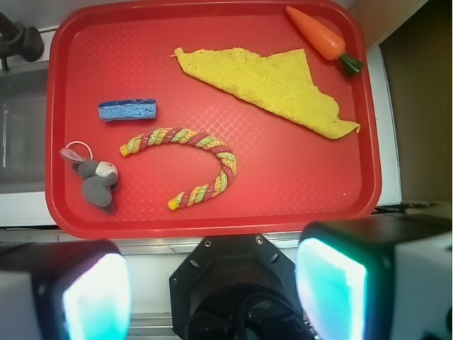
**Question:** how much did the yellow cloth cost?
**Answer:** can't tell from the photo

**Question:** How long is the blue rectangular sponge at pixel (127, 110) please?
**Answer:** about 0.068 meters

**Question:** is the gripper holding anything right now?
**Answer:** no, it looks empty

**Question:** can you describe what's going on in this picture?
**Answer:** a red tray holds a few scattered items: a toy carrot, a yellow cloth, a blue sponge-like block, a curved striped rope and a small gray plush animal. the gripper's two fingers, glowing bluish-white, are at the bottom of the view. there's a bit of what looks like a sink and faucet on the left.

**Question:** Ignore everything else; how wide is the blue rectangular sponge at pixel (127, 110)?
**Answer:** about 0.023 meters

